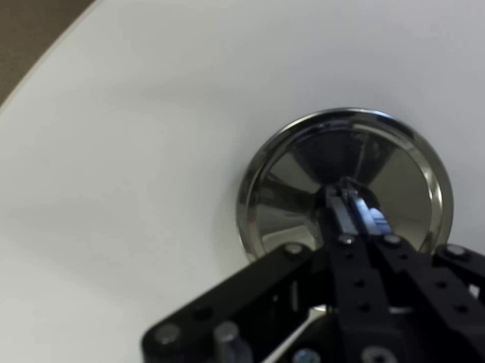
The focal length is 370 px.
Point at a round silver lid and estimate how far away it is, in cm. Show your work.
Location: (349, 144)
Opposite edges: (241, 185), (448, 177)
Size in pixels = √((448 − 241)² + (185 − 177)²) = 207 px
Actual size ≈ 10.4 cm
Depth = focal length × actual size / size in pixels = 370 × 10.4 / 207 = 18.6 cm
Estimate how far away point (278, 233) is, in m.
0.196
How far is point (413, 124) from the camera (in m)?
0.184
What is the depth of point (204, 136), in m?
0.188
